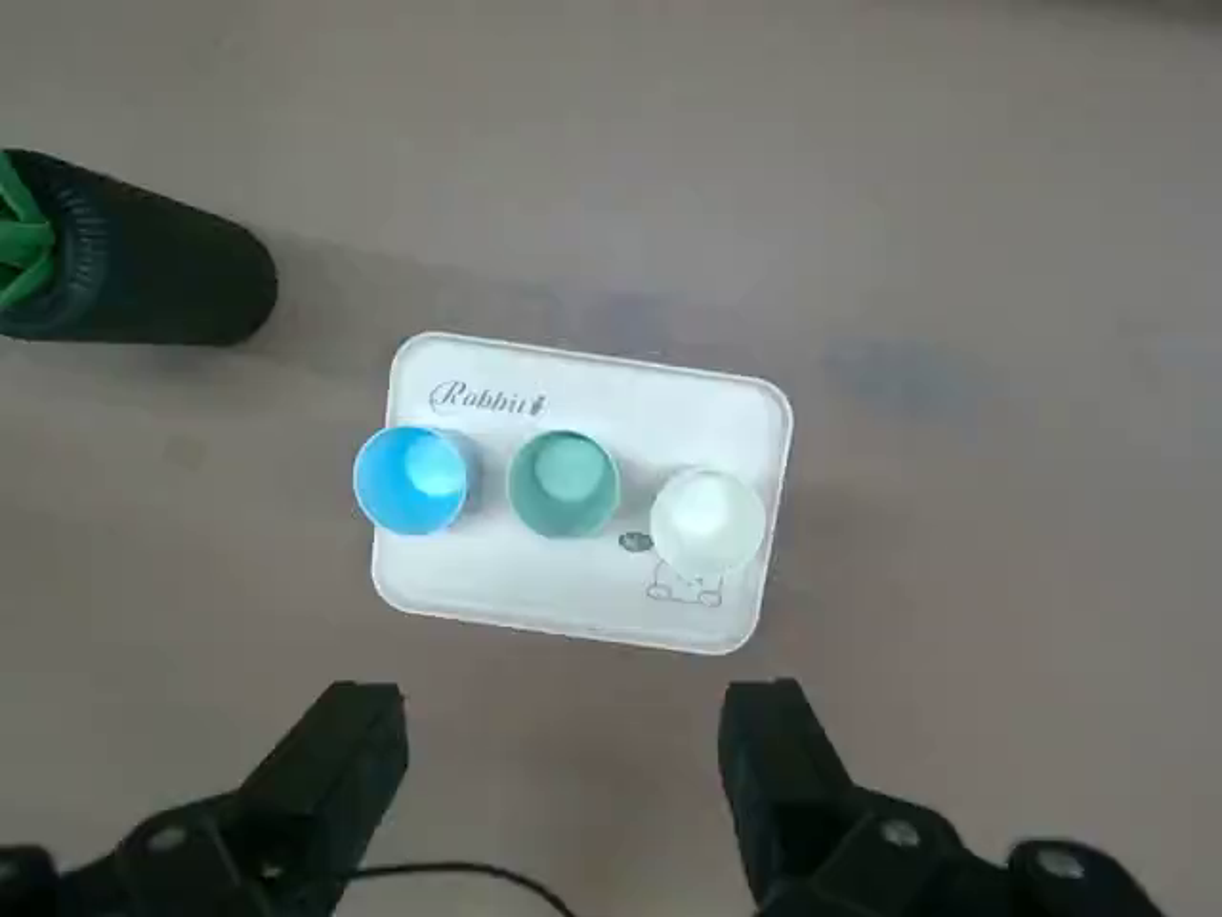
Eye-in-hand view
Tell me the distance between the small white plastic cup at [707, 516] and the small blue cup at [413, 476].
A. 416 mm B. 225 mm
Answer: B.
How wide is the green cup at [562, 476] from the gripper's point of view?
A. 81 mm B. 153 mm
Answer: A.
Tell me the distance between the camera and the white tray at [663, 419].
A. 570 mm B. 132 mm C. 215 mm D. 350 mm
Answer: A.
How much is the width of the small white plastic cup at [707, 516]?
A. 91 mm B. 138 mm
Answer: A.
